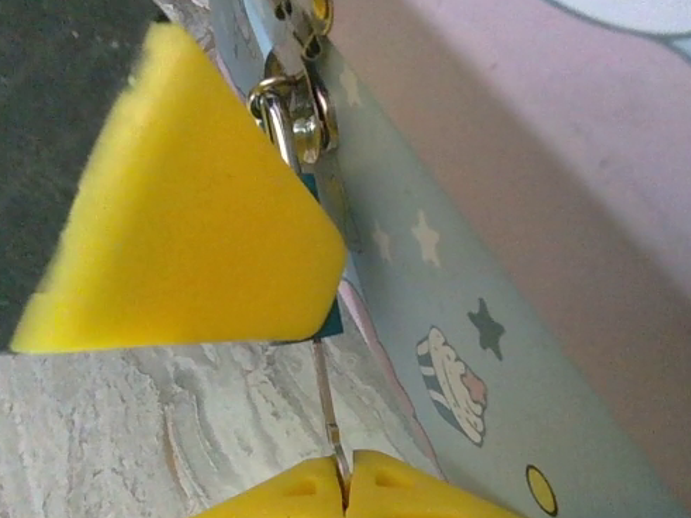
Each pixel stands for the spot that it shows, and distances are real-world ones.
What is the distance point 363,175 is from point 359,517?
0.052m

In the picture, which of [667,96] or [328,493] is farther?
[328,493]

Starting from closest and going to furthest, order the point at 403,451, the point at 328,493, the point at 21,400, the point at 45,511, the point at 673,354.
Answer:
the point at 673,354 → the point at 328,493 → the point at 403,451 → the point at 45,511 → the point at 21,400

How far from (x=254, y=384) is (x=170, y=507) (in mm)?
41

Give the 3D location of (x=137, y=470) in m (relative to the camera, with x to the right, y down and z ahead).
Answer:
(-0.062, 0.063, 0.160)

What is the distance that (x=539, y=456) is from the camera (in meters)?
0.070

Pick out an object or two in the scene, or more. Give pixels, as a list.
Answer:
- thin metal key [327,404]

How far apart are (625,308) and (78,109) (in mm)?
49

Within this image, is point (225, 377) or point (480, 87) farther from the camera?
point (225, 377)

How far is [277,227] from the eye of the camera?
2.63 inches

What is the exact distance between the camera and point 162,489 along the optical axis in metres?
0.155

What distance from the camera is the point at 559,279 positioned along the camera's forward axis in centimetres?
5.4

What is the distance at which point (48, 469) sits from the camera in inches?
6.62

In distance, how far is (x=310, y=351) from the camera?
160 millimetres

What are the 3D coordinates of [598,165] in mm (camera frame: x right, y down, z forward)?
(22, -8, 47)

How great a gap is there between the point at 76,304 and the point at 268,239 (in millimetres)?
25

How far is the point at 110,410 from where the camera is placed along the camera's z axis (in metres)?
0.171

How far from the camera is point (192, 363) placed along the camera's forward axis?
6.70 inches
